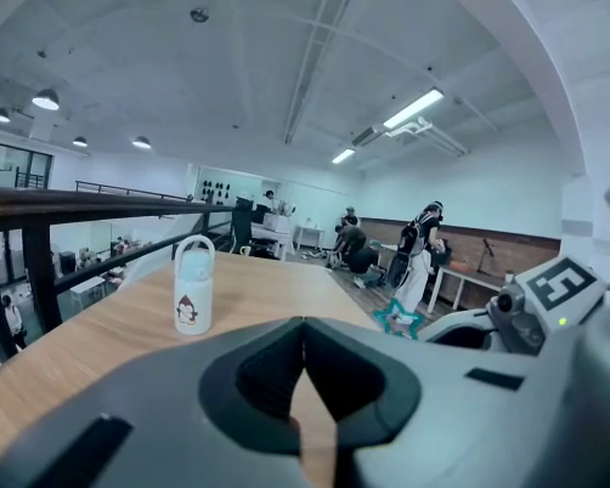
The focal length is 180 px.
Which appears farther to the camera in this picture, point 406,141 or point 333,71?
point 406,141

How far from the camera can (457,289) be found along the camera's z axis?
2576mm

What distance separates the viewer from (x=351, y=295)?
2.720 m

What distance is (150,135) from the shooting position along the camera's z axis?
151.61 inches

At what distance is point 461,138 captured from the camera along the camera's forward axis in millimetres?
2502

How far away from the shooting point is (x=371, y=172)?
5.269 meters

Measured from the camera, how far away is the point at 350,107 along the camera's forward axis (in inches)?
117.09

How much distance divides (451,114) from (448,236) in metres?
2.130

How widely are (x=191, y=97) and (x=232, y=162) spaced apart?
203.7 centimetres

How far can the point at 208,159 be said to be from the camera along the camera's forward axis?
176.91 inches

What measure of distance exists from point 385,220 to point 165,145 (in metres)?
6.568

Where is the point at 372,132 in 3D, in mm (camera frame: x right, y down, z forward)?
(1209, -1960, 2786)

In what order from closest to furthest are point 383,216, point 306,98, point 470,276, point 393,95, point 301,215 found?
point 470,276 < point 393,95 < point 306,98 < point 383,216 < point 301,215

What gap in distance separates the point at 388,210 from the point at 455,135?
2.355 metres

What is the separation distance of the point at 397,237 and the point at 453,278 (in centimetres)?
163.5

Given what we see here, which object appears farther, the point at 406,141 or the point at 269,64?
the point at 406,141

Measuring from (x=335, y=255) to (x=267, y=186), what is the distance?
2908mm

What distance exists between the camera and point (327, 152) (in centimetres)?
523.3

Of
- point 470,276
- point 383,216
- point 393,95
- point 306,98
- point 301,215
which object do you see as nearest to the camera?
point 470,276

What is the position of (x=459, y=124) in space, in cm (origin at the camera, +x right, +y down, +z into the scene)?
(272.6, -202.7, 221.3)

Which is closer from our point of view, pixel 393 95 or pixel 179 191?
pixel 393 95

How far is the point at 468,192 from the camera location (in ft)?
8.033

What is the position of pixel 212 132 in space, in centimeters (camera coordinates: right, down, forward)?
(-269.8, -316.9, 435.6)
